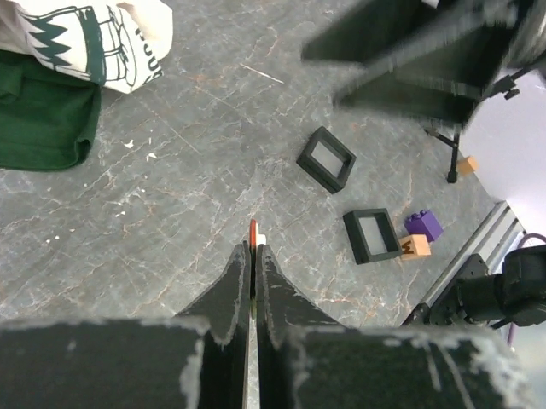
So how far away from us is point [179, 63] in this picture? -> 44.6 centimeters
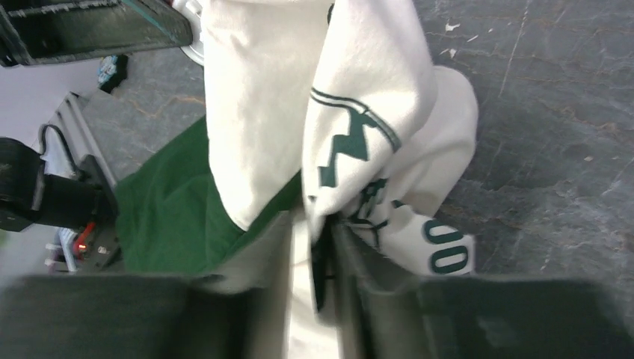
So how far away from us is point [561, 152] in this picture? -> 20.1 centimeters
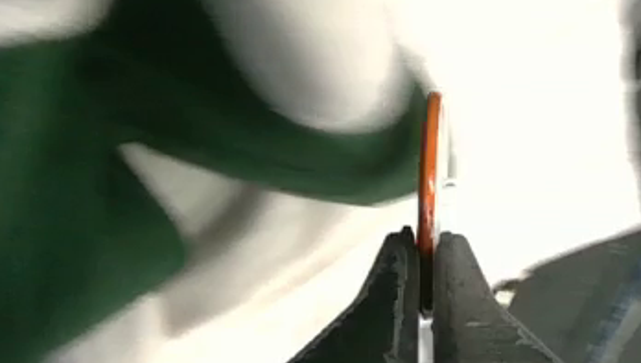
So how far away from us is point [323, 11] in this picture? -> 8.6 centimeters
